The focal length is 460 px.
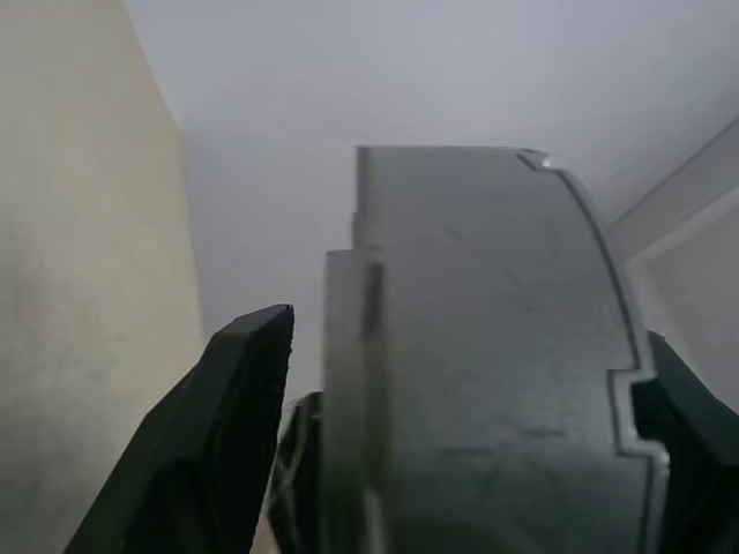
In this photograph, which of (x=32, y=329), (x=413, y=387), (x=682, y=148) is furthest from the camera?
(x=682, y=148)

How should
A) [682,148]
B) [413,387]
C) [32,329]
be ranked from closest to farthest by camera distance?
[413,387] → [32,329] → [682,148]

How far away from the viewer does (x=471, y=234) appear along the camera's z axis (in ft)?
0.23

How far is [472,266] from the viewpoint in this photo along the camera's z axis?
6.8 cm

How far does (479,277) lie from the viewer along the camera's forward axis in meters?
0.07

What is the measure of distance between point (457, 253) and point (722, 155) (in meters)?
1.11

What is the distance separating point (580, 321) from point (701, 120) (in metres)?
1.07

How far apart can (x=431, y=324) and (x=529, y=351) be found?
0.01 m

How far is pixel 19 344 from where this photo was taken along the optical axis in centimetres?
20.5

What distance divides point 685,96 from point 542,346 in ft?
3.33

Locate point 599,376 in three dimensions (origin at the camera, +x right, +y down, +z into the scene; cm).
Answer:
(3.2, 1.4, 6.3)

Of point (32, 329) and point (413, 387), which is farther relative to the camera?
point (32, 329)

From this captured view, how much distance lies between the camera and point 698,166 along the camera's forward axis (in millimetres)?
945

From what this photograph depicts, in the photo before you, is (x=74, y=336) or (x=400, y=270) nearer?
(x=400, y=270)

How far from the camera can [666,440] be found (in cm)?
6.5

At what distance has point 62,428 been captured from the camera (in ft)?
0.73

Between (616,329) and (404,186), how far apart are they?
0.04m

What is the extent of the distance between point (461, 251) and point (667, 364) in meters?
0.04

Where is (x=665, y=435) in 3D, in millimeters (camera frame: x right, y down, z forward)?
(43, 23, 65)

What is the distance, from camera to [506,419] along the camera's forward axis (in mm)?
60

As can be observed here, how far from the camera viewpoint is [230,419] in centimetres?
6.5

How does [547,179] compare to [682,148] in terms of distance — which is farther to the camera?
[682,148]

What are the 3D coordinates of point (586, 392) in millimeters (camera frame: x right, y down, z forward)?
(29, 16, 62)
